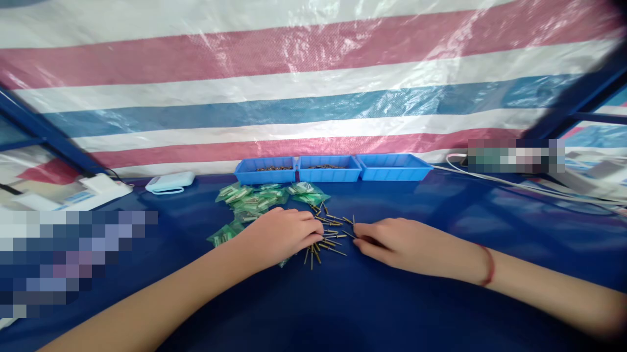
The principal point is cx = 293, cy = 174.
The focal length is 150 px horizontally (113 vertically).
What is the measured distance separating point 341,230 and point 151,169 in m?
0.596

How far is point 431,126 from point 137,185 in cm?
80.2

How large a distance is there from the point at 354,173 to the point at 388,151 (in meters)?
0.173

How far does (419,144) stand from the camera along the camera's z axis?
425 millimetres

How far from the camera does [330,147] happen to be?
44.8cm

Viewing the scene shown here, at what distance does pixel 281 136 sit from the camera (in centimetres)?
44.0

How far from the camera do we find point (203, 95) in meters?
0.335

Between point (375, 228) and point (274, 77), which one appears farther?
point (274, 77)

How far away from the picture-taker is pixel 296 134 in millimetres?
434

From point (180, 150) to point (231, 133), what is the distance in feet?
0.601

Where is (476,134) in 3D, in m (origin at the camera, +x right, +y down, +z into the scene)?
(0.484, -0.142, 0.408)

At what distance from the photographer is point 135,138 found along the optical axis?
427 millimetres

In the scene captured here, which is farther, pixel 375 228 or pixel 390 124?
pixel 390 124

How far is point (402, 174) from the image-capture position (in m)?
0.361

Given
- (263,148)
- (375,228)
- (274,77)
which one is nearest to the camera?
(375,228)

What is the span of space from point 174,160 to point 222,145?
18.1 cm

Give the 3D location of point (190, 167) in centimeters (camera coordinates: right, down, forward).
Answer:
(-32.9, -3.1, 49.5)

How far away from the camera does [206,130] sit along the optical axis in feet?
1.384

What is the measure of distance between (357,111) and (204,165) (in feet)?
1.600

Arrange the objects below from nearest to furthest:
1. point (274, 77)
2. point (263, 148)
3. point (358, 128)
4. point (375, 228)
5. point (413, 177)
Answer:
point (375, 228)
point (274, 77)
point (413, 177)
point (358, 128)
point (263, 148)

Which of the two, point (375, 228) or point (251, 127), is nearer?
point (375, 228)

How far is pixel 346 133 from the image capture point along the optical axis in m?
0.419

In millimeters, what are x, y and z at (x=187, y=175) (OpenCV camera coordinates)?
(-285, 3, 417)
